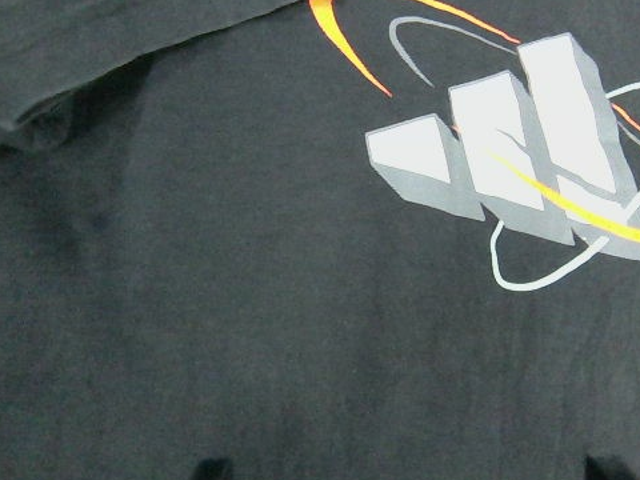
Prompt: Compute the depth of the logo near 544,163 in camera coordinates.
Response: 12.2 inches from the camera.

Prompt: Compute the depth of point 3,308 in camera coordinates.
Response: 8.7 inches from the camera.

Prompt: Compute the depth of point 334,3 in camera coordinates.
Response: 11.4 inches from the camera.

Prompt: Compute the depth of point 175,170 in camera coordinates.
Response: 9.8 inches from the camera.

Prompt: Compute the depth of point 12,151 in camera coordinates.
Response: 9.1 inches from the camera.

